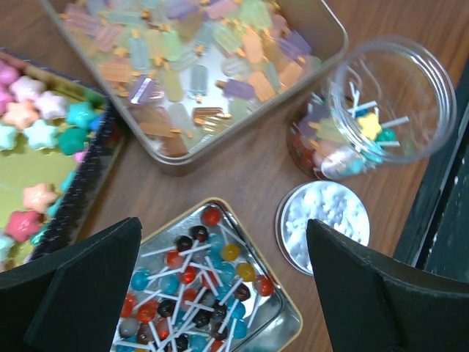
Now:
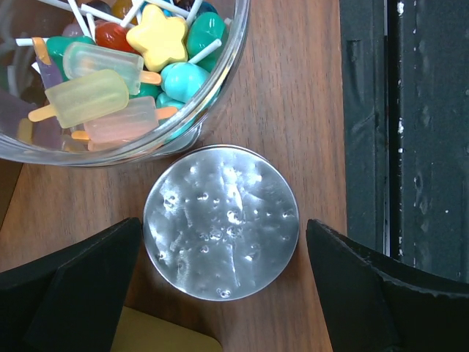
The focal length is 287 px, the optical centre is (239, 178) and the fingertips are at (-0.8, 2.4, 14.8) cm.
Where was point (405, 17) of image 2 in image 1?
[456, 186]
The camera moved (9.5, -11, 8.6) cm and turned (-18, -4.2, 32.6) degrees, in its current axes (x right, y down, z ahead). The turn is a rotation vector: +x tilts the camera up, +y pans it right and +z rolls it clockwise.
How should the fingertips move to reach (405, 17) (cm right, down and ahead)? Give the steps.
Same point in image 1: (456, 186)
Lens distortion: small
Corrected for the turn = (456, 186) rotated by (18, 4.2, -32.6) degrees = (455, -55)
Shift in y = -55 - 17 = -72 px
Pixels from centre = -55 - 178 = -233 px
Depth = (focal length × move down - pixels from centre × move ahead) / shift = (287 × (-11) - (-233) × 8.6) / (-72) = (-3157 - (-2003.8)) / (-72) = -1153.2 / (-72) = 16.0 cm
Right of the camera ≈ 9.4 cm
Down from the camera ≈ -9.1 cm
Offset = (right, down, depth) - fingertips = (9.4, -9.1, 16.0) - (-0.8, 2.4, 14.8) = (10.2, -11.5, 1.2) cm
Between the fingers? no
